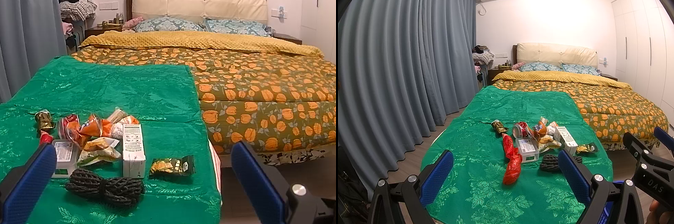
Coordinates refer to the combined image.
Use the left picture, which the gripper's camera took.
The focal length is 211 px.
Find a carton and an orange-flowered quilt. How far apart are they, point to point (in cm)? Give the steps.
Carton: at (133, 151), depth ≈ 36.6 cm
Orange-flowered quilt: at (279, 101), depth ≈ 64.9 cm
Offset across the image ≈ 52.0 cm
Depth offset = 64.9 - 36.6 = 28.3 cm
Total distance = √(offset across the image² + depth offset²) = √(52.0² + 28.3²) = 59.2 cm
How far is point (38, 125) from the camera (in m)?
0.488
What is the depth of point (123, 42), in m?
1.355
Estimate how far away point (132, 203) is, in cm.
28.8
